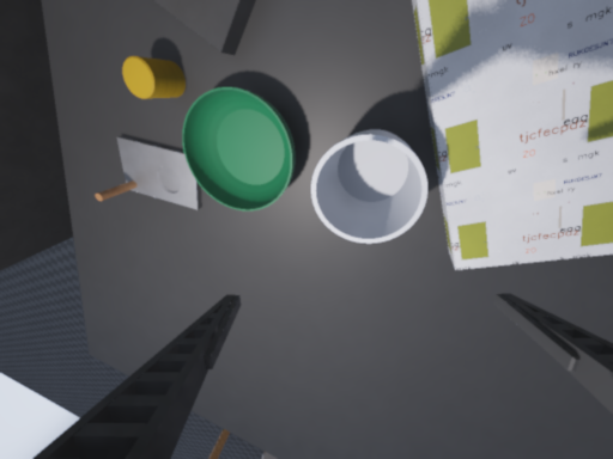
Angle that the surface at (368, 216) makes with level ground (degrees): 85
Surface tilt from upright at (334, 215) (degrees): 3
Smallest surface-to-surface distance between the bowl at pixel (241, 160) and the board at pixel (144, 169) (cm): 1.5
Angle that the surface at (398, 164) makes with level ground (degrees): 0
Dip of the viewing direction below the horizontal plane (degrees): 58
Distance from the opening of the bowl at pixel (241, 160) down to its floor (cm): 2.9
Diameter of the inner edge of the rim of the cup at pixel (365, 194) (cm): 7.2
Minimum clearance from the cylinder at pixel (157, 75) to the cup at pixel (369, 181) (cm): 15.6
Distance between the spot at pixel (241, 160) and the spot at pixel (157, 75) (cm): 9.6
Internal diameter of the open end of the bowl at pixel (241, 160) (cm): 10.5
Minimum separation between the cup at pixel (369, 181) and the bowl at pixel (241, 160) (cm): 2.8
